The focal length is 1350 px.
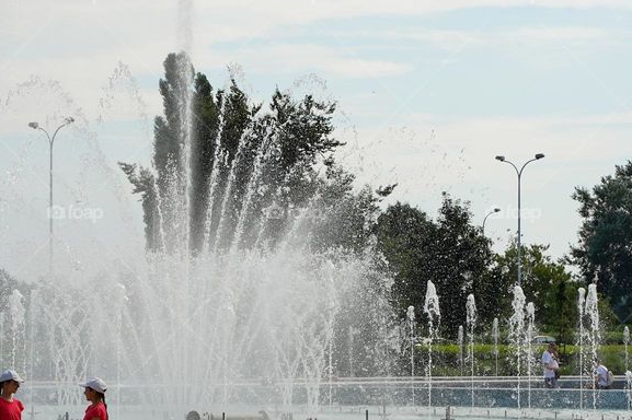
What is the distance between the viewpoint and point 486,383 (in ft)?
130

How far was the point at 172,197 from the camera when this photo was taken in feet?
114

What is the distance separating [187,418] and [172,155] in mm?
24443

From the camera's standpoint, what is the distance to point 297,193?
45898mm

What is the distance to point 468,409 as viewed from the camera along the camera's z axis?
91.7ft

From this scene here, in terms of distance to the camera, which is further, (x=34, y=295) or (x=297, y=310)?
(x=34, y=295)

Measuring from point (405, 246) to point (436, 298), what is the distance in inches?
99.7

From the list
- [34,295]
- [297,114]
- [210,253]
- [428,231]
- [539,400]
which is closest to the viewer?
[210,253]

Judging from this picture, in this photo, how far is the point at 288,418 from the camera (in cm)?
2175

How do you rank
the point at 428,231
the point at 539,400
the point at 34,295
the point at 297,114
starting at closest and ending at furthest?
the point at 539,400, the point at 34,295, the point at 297,114, the point at 428,231

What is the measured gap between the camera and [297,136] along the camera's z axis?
47968mm

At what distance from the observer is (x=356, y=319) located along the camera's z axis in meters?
51.3

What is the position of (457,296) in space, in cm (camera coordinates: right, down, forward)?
(602, 372, 5769)

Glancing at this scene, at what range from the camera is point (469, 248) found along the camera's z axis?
5809 centimetres

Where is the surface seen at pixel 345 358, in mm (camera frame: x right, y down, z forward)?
(1139, 5718, 51932)

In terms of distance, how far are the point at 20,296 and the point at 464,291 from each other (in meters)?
23.6

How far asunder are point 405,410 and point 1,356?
21645mm

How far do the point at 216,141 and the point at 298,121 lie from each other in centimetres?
305

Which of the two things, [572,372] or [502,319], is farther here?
[502,319]

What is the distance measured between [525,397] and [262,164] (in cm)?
1765

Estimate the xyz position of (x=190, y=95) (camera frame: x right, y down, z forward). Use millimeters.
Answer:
(-2680, -2434, 28668)

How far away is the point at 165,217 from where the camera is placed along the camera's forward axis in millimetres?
39227
